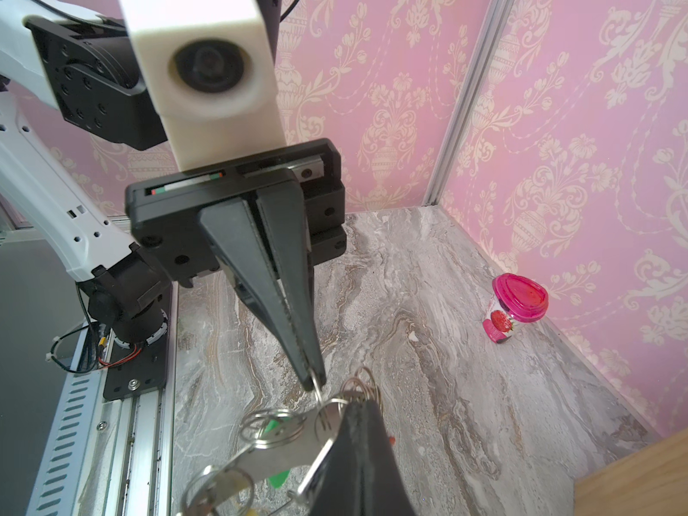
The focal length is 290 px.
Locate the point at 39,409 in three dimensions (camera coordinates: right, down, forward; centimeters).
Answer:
(-38.2, 17.8, 39.4)

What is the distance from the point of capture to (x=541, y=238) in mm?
634

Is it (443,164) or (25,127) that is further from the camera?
(443,164)

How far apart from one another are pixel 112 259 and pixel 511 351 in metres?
0.65

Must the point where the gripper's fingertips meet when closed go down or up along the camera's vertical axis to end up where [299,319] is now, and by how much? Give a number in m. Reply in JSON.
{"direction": "up", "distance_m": 0.025}

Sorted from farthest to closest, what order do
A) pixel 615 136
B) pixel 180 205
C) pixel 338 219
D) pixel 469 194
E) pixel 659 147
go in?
pixel 469 194, pixel 615 136, pixel 659 147, pixel 338 219, pixel 180 205

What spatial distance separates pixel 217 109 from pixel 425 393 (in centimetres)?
48.2

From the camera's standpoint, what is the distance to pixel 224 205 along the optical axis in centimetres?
12.7

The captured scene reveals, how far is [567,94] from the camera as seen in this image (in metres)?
0.55

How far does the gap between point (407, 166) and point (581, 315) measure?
550 mm

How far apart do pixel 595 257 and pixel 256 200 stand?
667mm

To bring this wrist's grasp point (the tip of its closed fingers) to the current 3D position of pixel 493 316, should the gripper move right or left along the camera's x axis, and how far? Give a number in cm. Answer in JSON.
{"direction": "right", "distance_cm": 28.2}

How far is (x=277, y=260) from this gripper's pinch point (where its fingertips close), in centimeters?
6.4

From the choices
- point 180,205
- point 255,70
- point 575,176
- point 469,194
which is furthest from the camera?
point 469,194

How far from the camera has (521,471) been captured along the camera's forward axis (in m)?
0.41

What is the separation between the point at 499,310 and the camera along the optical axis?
521mm

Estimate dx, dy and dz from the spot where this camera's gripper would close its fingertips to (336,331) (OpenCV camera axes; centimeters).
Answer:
(-1.6, 7.6, 43.3)

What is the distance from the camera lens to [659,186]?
437 millimetres

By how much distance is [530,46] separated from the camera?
601mm

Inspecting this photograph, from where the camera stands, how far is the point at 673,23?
1.302 ft

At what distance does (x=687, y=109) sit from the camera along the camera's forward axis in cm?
39.6

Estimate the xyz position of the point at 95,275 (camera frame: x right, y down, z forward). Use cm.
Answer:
(-29.2, 1.9, 36.1)

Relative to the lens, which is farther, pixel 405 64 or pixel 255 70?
pixel 405 64

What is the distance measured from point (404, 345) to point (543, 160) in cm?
48.6

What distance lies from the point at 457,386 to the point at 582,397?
0.768 feet

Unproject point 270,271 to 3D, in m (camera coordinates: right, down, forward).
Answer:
(-0.030, 0.005, 0.121)

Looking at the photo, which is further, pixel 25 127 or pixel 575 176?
pixel 575 176
